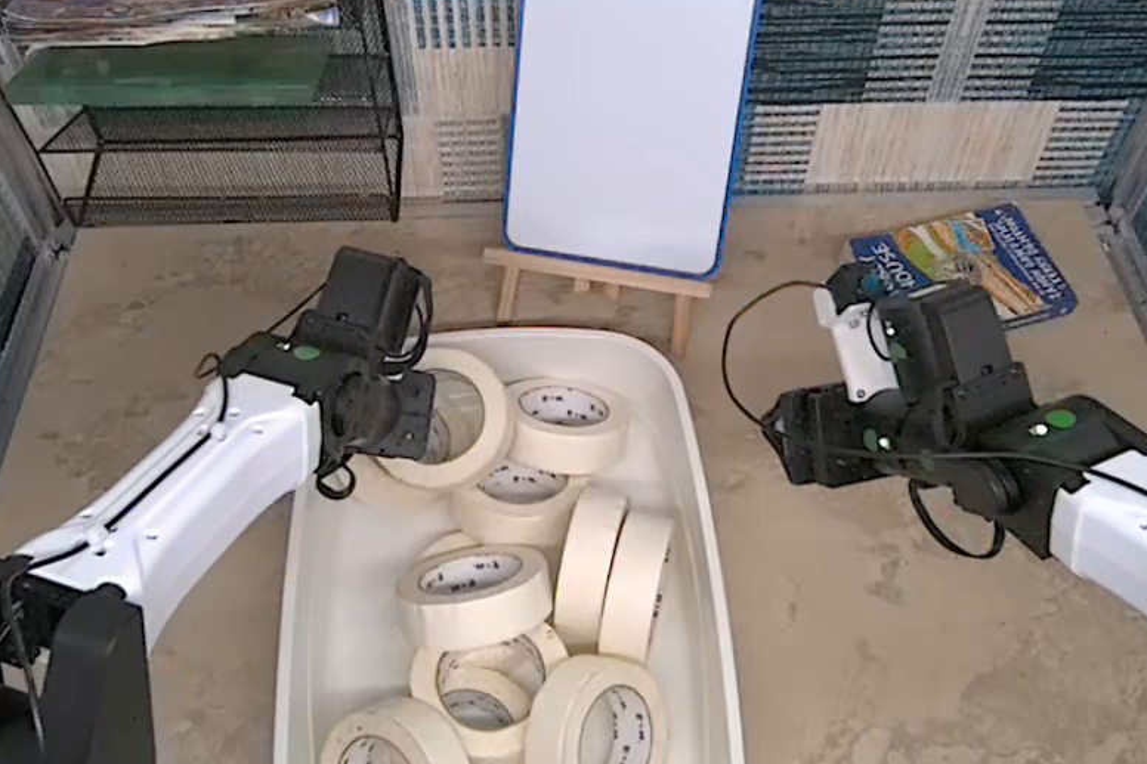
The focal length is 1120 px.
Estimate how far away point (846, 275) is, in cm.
77.4
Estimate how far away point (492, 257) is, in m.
1.104
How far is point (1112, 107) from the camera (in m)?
1.196
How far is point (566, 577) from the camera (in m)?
0.844
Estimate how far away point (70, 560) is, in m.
0.490
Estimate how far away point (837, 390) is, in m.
0.765
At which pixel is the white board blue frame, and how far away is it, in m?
(631, 80), 1.013 m
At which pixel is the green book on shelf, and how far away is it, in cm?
(50, 73), 104.7 cm
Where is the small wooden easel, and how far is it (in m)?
(683, 290), 1.058 m
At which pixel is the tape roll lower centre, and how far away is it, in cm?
(489, 687), 85.5 cm
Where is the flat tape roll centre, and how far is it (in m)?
(492, 591), 0.820 m
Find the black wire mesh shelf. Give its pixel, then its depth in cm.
(228, 58), 106.0 cm
